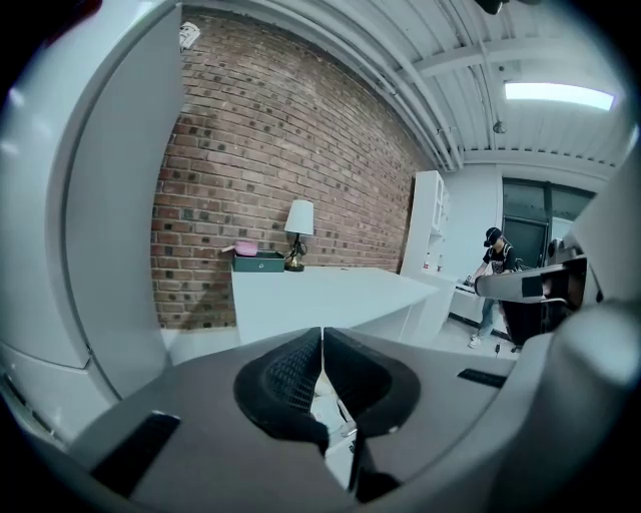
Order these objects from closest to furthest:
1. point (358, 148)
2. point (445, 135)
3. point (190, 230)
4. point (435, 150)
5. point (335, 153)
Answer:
point (190, 230) → point (335, 153) → point (358, 148) → point (445, 135) → point (435, 150)

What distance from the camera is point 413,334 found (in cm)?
106.7

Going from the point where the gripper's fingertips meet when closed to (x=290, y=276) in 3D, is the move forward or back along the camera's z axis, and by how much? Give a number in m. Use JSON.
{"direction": "forward", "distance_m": 0.661}

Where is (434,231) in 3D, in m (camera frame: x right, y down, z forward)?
(1.535, -0.329, 1.822)

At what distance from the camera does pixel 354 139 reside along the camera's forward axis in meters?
1.09

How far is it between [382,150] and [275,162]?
45.94 inches

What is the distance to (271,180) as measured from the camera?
80.5 centimetres

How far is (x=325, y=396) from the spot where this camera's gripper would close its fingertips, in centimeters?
59.8

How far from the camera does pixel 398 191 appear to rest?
5.296 ft

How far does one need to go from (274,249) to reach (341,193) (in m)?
0.66

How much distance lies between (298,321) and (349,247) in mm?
972

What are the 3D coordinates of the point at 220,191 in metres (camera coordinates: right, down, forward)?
(-0.534, -0.330, 0.659)

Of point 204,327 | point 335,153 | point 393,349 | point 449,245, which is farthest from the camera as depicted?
point 449,245

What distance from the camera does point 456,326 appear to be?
74.17 inches

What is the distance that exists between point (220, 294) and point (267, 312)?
566 millimetres

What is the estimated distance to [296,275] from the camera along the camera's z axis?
80.3 cm

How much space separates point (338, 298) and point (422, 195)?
1866 millimetres

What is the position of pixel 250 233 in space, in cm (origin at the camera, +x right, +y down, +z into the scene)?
(-41.4, -12.2, 80.0)

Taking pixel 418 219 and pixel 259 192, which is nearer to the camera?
pixel 259 192

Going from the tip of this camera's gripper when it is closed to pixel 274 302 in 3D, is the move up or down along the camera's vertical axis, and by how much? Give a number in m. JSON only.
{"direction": "down", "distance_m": 0.099}

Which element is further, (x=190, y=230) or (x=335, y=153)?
(x=335, y=153)

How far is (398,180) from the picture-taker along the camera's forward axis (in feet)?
5.19

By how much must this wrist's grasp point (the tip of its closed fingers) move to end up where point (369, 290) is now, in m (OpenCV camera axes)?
(0.232, 0.131, 0.664)

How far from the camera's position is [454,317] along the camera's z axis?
211.5 centimetres

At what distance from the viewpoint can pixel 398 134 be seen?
1464 mm

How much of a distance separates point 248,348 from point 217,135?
99.2 centimetres

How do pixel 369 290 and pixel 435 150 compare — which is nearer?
pixel 369 290
